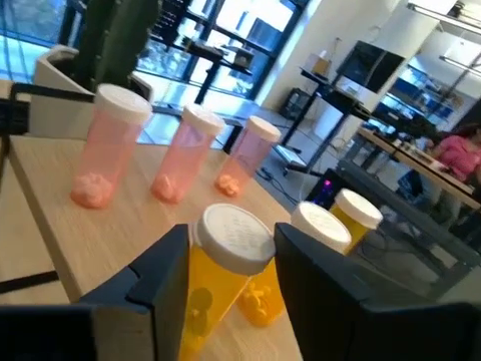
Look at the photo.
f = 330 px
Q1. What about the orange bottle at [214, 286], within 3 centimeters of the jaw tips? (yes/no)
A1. Yes

